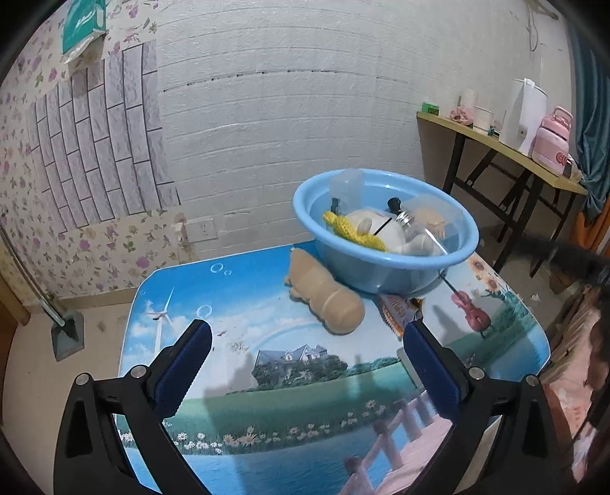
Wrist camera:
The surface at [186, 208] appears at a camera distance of 73 centimetres.
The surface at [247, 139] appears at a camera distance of 64 centimetres.
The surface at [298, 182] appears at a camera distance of 79 centimetres.
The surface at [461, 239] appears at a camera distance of 26 centimetres.
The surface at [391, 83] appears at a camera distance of 60 centimetres.
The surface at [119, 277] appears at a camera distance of 81 centimetres.
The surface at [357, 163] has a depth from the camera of 79 centimetres.
